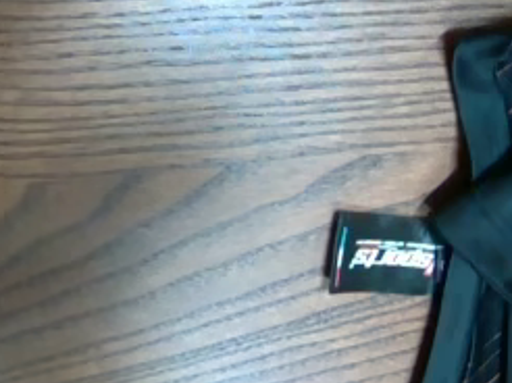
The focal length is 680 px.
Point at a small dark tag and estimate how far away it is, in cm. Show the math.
Position in the image: (386, 254)
Endpoints: (387, 291), (389, 214)
Apparent size = √((389 − 387)² + (291 − 214)²) = 77 px
True size ≈ 2.9 cm
Depth = focal length × true size / apparent size = 680 × 2.9 / 77 = 25.6 cm
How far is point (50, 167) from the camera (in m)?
0.222
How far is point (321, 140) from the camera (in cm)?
23.3
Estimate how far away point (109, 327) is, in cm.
23.8
